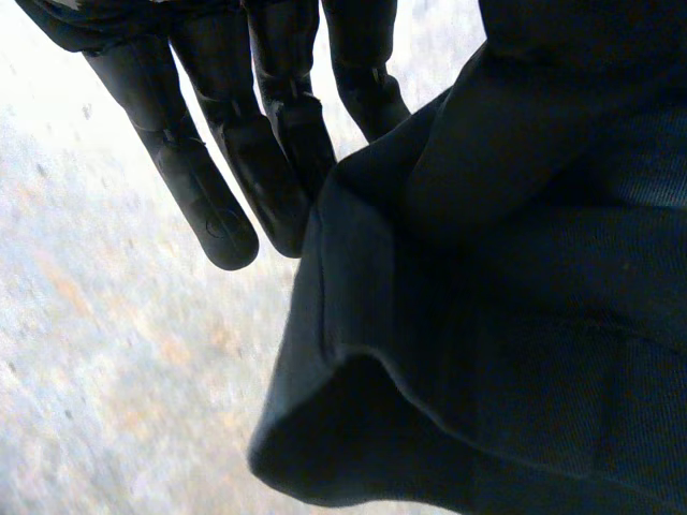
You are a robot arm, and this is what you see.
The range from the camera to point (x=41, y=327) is 20.7 inches.
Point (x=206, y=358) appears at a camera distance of 21.0 inches.
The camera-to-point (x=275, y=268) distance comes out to 22.1 inches.
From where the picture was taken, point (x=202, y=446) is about 20.3 inches away.
